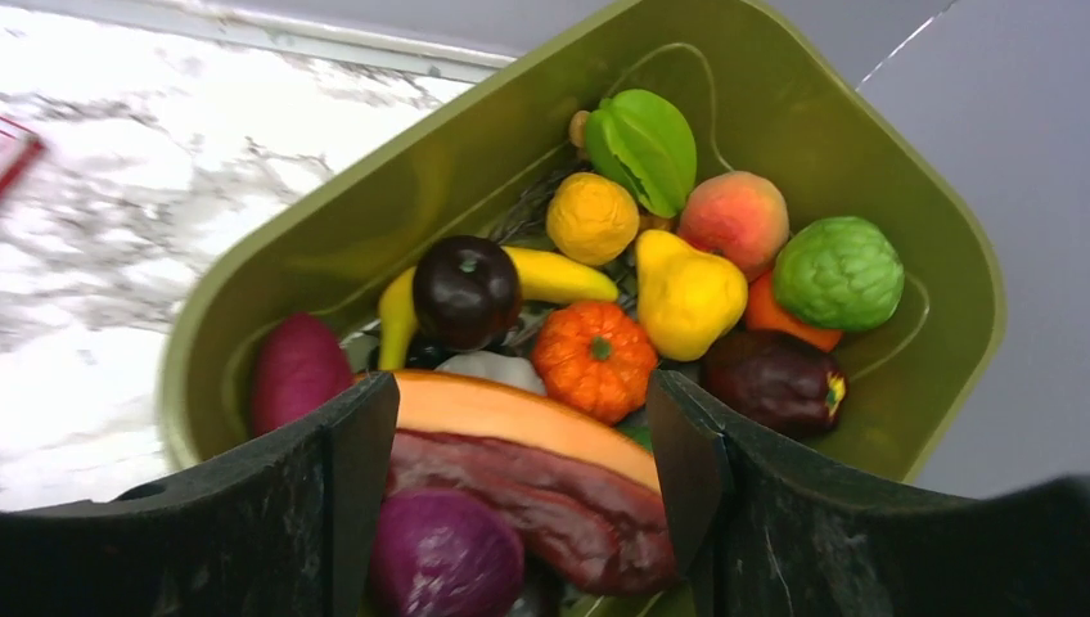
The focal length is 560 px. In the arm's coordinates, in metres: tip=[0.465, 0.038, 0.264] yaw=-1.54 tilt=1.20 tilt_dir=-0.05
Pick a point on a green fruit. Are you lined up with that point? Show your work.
Green fruit: at (838, 275)
Where the gripper would land if lowered vertically: (467, 437)
Error right in the picture ≈ 0.203 m
Error up in the picture ≈ 0.090 m
Picture right, in the arm's axes = (cos(yaw), sin(yaw)) = (cos(-1.54), sin(-1.54)) = (0.031, -1.000)
Picture up, in the arm's axes = (-sin(yaw), cos(yaw)) = (1.000, 0.031)
Move = error right × picture right + error up × picture up = 0.203 × (0.031, -1.000) + 0.090 × (1.000, 0.031) = (0.096, -0.200) m
Goal = tip + move = (0.465, 0.038) + (0.096, -0.200) = (0.561, -0.162) m
Distance to move = √(0.096² + (-0.200)²) = 0.222 m
Lined up (within 0.02 m)? 0.222 ≥ 0.02, so no
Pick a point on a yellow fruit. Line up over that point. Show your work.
Yellow fruit: at (591, 219)
Where the gripper would land if lowered vertically: (467, 437)
Error right in the picture ≈ 0.071 m
Error up in the picture ≈ 0.134 m
Picture right, in the arm's axes = (cos(yaw), sin(yaw)) = (cos(-1.54), sin(-1.54)) = (0.031, -1.000)
Picture up, in the arm's axes = (-sin(yaw), cos(yaw)) = (1.000, 0.031)
Move = error right × picture right + error up × picture up = 0.071 × (0.031, -1.000) + 0.134 × (1.000, 0.031) = (0.136, -0.067) m
Goal = tip + move = (0.465, 0.038) + (0.136, -0.067) = (0.601, -0.029) m
Distance to move = √(0.136² + (-0.067)²) = 0.152 m
Lined up before moving (within 0.02 m)? 0.152 ≥ 0.02, so no
